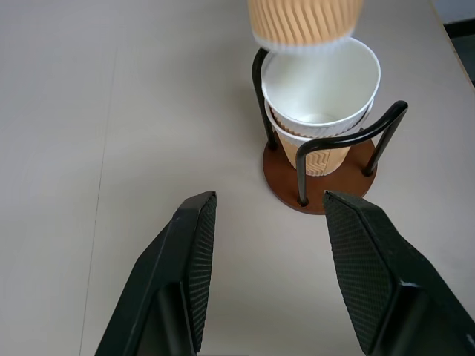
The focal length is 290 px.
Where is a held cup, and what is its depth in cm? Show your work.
Position in the image: (304, 21)
Opposite edges: (251, 27), (354, 27)
Size in pixels = 354 - 251 = 103 px
Actual size ≈ 5.3 cm
Depth = focal length × actual size / size in pixels = 290 × 5.3 / 103 = 14.9 cm
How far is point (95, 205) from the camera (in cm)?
32.6
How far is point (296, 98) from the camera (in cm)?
24.3
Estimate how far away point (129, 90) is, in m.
0.372
